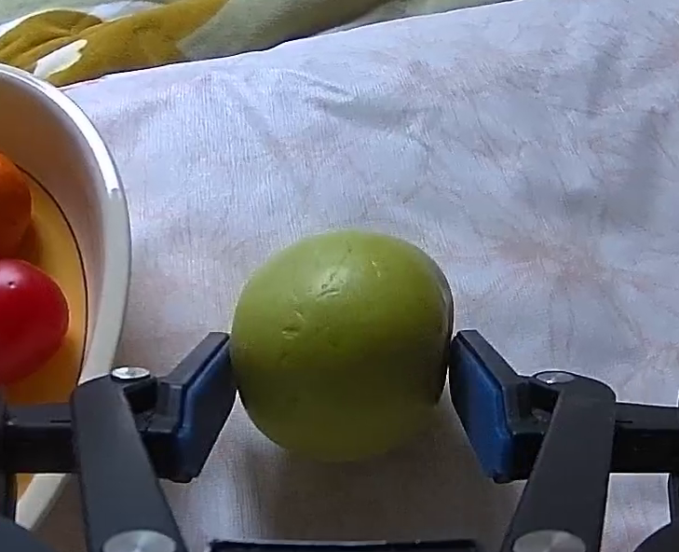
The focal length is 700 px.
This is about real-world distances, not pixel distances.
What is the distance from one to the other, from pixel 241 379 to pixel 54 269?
86 mm

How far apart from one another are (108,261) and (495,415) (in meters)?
0.10

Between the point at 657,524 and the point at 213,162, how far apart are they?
169 mm

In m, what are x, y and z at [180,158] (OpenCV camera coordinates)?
(-0.052, -0.038, 0.222)

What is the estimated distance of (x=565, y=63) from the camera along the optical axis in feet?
0.79

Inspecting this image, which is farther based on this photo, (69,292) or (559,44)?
(559,44)

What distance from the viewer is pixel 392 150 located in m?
0.22

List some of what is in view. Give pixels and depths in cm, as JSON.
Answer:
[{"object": "bowl", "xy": [103, 197], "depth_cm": 17.2}, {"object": "red tomato", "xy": [7, 323], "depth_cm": 16.0}, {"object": "green apple", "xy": [343, 343], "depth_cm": 12.9}, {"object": "pale cloth", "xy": [639, 178], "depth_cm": 21.1}]

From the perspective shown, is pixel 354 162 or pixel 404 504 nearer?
pixel 404 504

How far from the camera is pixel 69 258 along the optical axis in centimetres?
19.2

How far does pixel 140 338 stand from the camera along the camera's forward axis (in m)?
0.19

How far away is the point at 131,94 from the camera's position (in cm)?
24.2

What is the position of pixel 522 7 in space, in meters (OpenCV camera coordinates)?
(0.081, -0.116, 0.281)

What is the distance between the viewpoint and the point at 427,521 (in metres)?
0.16

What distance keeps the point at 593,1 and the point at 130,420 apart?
275 mm

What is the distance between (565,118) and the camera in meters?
0.23

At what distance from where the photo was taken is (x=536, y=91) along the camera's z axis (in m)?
0.23

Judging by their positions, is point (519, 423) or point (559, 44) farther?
point (559, 44)
